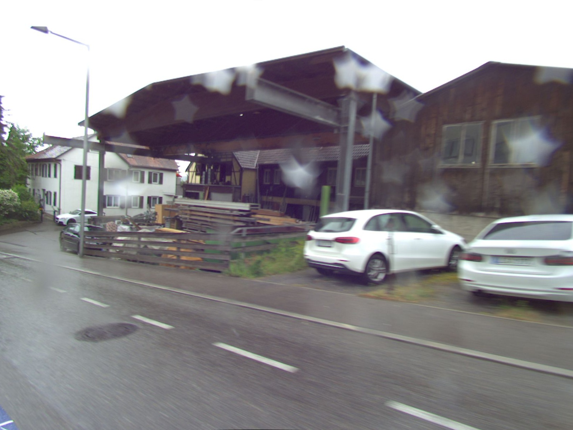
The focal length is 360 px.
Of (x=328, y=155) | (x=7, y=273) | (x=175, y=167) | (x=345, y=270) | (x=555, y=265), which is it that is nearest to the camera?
(x=555, y=265)

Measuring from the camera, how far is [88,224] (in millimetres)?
30803

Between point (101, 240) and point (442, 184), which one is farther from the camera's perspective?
point (101, 240)

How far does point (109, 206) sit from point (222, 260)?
33.0 m

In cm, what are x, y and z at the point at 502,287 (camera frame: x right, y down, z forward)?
(316, 103, 549)

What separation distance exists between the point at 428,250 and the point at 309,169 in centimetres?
1988

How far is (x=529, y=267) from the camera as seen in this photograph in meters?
5.36

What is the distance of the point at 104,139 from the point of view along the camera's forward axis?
2616cm

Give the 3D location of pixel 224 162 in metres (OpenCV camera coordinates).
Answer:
(-5.76, -4.73, 32.95)

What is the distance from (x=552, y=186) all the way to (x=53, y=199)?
37137 millimetres

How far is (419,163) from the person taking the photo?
37.6ft

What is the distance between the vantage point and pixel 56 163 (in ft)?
105

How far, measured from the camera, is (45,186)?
34.5 meters

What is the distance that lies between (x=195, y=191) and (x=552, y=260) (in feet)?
106

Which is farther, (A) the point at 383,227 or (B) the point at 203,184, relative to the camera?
(B) the point at 203,184

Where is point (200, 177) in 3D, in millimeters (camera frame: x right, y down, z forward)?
(-8687, -3644, 35484)

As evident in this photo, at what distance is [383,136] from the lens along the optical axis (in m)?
12.4

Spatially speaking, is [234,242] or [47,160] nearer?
[234,242]

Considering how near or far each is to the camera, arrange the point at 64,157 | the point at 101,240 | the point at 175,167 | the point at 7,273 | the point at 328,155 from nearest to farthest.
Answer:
1. the point at 7,273
2. the point at 101,240
3. the point at 328,155
4. the point at 64,157
5. the point at 175,167

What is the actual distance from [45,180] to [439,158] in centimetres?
3728

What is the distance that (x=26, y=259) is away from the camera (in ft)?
46.5

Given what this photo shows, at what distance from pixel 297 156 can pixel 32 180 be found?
30.9 m

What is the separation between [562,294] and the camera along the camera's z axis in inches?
199
